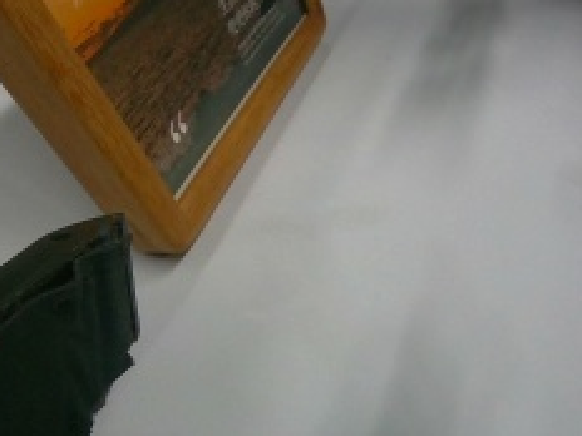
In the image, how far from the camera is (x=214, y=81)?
0.213 m

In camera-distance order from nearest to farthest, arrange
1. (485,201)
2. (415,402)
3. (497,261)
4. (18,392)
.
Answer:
(18,392) → (415,402) → (497,261) → (485,201)

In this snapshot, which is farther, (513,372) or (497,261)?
(497,261)

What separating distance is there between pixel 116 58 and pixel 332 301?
0.105 m

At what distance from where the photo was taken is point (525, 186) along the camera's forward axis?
232mm

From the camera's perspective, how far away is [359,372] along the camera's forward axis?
0.569ft

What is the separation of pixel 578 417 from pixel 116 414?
142 millimetres

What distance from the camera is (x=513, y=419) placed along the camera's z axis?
163 mm

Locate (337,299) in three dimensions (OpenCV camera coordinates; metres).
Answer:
(0.017, 0.029, 0.191)

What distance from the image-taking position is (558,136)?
25.5 cm

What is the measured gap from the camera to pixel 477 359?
17.7 centimetres

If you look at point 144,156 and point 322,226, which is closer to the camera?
point 144,156

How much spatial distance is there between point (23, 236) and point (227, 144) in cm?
8.1

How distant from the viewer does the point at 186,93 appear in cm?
19.9

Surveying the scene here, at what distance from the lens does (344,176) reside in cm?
23.2

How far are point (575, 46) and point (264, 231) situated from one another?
23.4 centimetres

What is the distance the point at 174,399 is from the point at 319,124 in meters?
0.140

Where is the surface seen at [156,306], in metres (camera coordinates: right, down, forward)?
(-0.045, 0.030, 0.188)

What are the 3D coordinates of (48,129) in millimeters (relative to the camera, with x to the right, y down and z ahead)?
(-69, -25, 163)

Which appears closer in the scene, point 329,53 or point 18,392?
point 18,392

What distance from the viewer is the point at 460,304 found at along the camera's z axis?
19.1 centimetres

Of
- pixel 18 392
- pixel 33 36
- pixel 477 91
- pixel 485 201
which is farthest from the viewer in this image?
pixel 477 91

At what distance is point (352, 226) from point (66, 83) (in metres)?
0.112
